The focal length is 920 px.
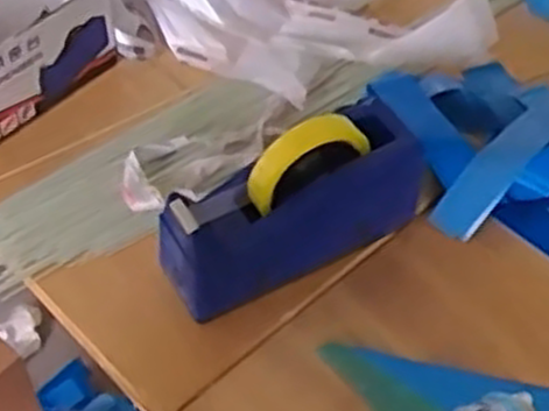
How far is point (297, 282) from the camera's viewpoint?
28.76 inches

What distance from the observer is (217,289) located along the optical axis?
69.3cm

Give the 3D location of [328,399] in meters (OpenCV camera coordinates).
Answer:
(0.038, 0.139, 0.673)

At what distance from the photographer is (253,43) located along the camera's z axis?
879 millimetres

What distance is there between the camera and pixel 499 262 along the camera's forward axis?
0.766 m

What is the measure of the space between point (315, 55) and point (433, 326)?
28.1 centimetres

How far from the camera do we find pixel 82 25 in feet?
2.707

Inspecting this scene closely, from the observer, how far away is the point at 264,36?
0.887 metres

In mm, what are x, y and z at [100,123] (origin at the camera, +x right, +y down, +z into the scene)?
(-169, -80, 888)

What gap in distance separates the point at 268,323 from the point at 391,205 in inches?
5.33

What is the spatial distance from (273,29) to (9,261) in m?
0.342

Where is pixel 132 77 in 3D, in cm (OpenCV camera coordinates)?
(-13.9, -12.6, 89.4)

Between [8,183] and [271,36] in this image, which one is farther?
[271,36]

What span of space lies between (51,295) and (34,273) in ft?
0.076

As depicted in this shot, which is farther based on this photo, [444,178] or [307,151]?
[444,178]

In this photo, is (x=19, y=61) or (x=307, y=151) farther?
(x=19, y=61)

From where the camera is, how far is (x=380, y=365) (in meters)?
0.694

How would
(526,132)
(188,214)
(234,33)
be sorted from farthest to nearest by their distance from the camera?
(234,33), (526,132), (188,214)

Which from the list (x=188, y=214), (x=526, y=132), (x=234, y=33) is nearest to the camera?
(x=188, y=214)

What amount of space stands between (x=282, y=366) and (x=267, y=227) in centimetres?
10.4

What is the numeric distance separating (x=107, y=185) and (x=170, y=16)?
0.674ft

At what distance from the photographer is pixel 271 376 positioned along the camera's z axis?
2.252 ft

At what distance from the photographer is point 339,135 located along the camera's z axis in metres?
0.681
